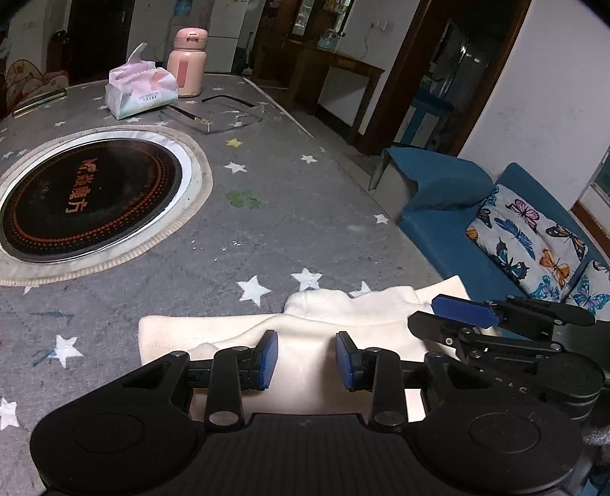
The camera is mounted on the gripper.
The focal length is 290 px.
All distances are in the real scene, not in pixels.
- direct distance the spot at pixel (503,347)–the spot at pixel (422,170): 97.2 centimetres
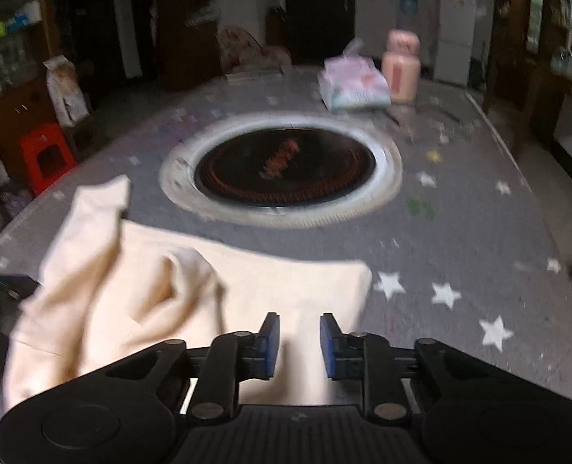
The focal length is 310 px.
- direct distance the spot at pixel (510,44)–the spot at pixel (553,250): 422.0 centimetres
